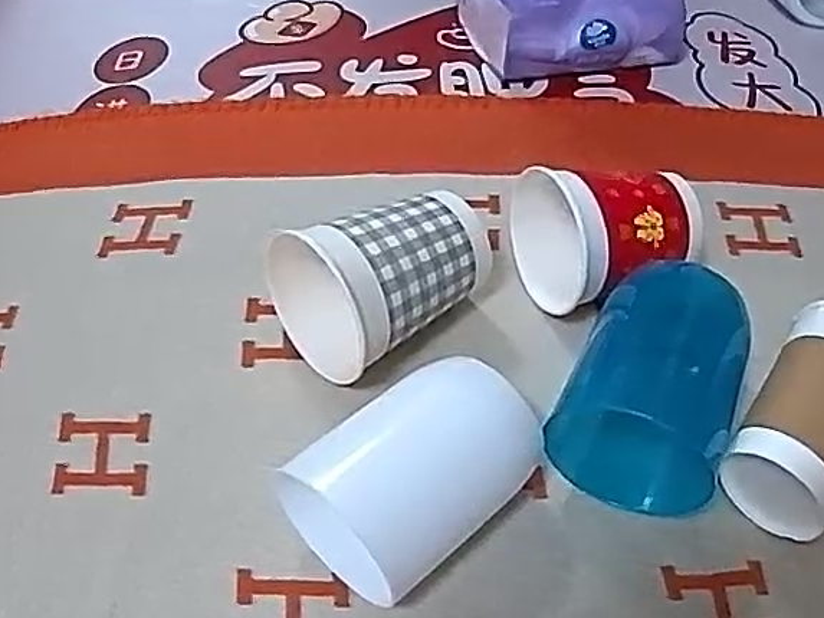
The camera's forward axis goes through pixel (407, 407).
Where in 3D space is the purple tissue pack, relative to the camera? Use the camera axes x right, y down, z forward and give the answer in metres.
0.114, -0.269, 0.522

